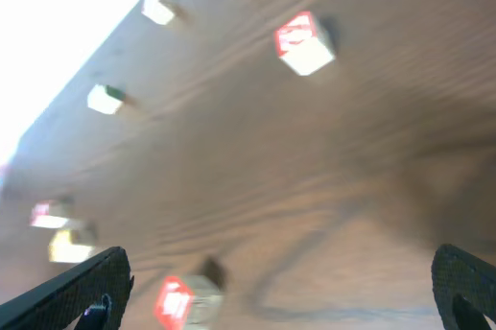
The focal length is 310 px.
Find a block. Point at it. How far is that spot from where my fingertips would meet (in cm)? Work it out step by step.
Where the fingertips would meet: pixel (275, 270), depth ≈ 9.5 cm
Block: pixel (303, 43), depth ≈ 22.6 cm
Forward = object depth - fingertip depth = 22.6 - 9.5 = 13.1 cm
Right of the fingertips ≈ 2.0 cm
Down from the fingertips ≈ -11.6 cm
Total distance = √(forward² + right² + down²) = √(13.1² + 2.0² + (-11.6)²) = 17.6 cm
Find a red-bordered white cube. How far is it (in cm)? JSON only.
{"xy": [176, 299], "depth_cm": 22.5}
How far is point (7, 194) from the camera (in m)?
0.747
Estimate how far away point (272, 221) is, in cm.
22.9
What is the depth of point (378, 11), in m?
0.228
